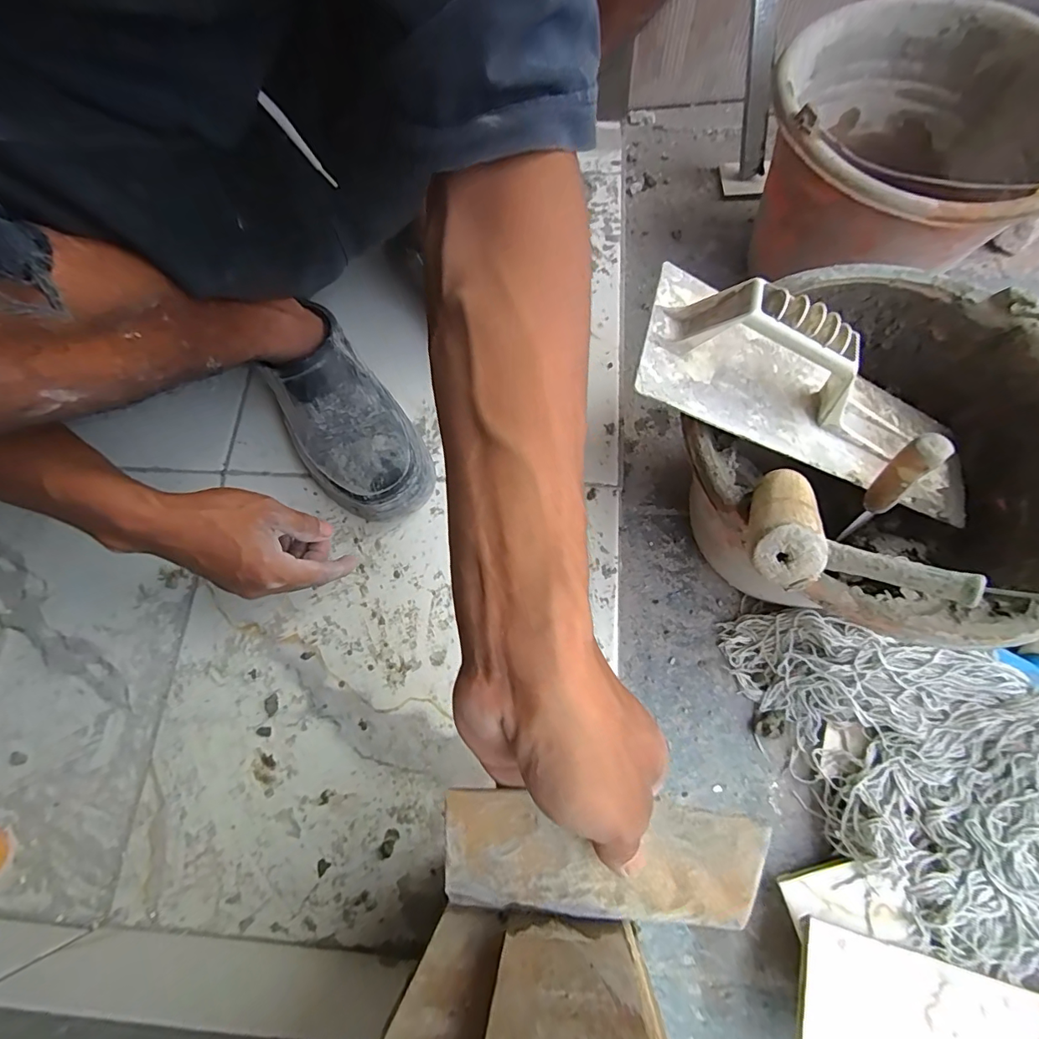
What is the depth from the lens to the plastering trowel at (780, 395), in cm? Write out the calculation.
Opposite edges: (645, 335), (959, 466)
Real size across the view ~ 23.5 cm
Apparent size = sqrt((959 - 645)**2 + (466 - 335)**2) = 340 px
Focal length ~ 480 px
Depth = focal length * real size / apparent size = 480 * 23.5 / 340 = 33.2 cm
